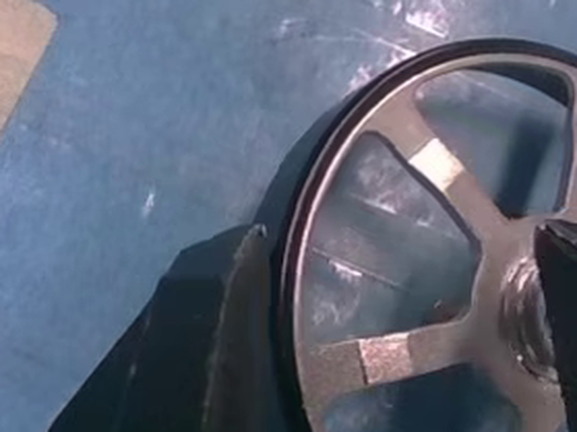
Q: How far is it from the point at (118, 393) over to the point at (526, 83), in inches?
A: 3.7 in.
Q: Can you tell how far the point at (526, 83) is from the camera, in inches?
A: 5.4 in.
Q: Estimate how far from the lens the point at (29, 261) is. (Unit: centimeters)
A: 13.5 cm.
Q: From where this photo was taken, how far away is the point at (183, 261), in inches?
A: 3.8 in.
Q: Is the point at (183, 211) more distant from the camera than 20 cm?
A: No.
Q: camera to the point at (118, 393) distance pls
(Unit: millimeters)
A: 72 mm.
